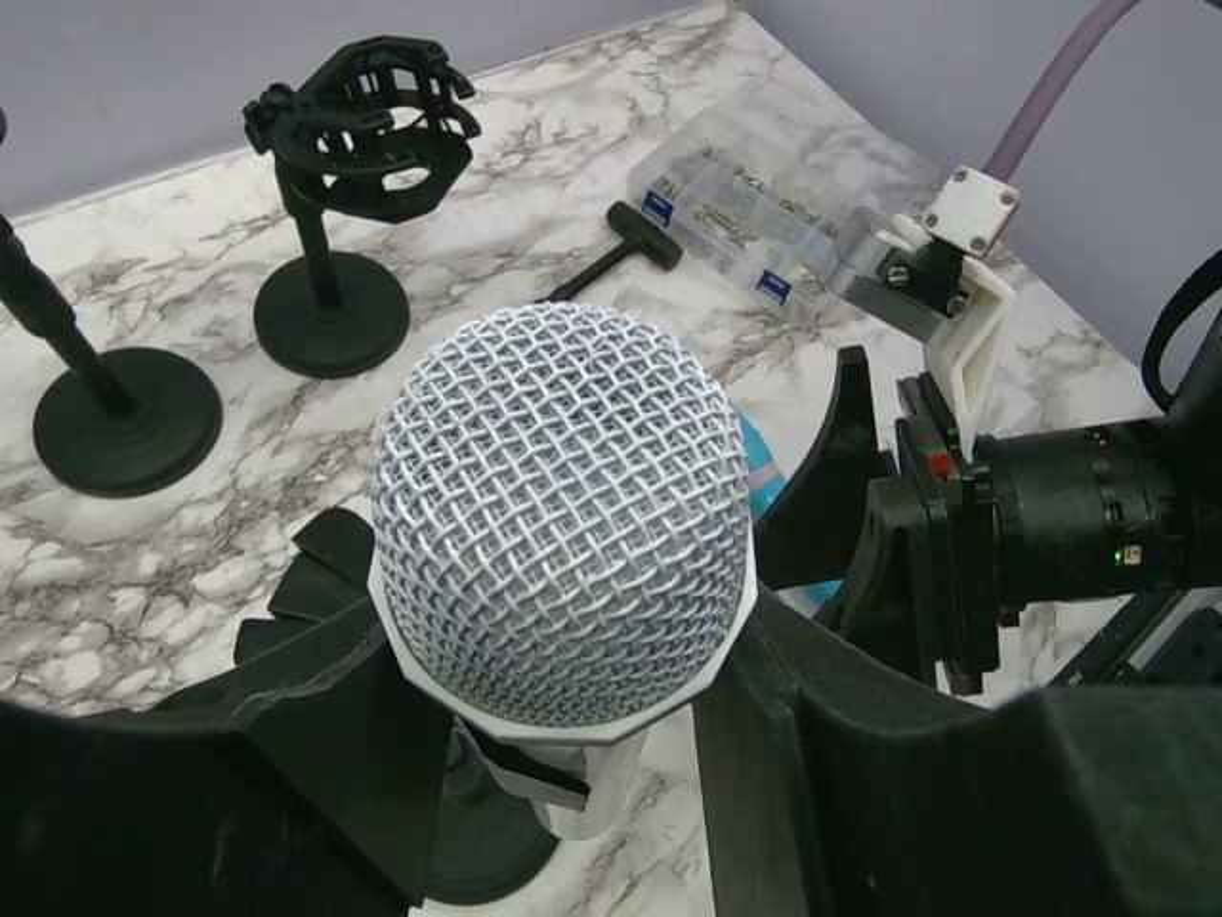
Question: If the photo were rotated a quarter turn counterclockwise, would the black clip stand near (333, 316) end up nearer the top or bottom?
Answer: Bottom.

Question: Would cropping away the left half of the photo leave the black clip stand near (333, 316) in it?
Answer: No.

